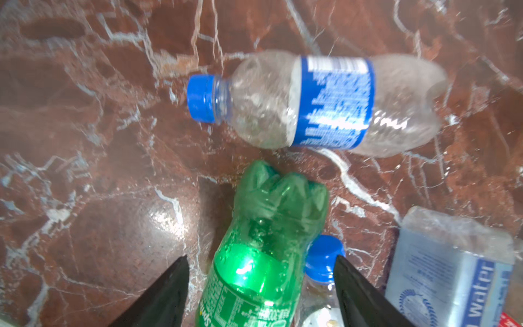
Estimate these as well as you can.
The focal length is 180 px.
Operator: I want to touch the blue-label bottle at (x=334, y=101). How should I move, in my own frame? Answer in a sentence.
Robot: For the tool tip to get to the blue-label bottle at (x=334, y=101), move it 4.3 centimetres to the right, 7.0 centimetres up and 4.4 centimetres forward.
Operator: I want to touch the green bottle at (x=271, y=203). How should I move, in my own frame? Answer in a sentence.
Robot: For the tool tip to get to the green bottle at (x=271, y=203), move it 0.8 centimetres to the right, 1.9 centimetres up and 2.5 centimetres forward.
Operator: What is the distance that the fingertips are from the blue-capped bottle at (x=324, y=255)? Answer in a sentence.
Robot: The blue-capped bottle at (x=324, y=255) sits 5.3 centimetres from the gripper's fingertips.
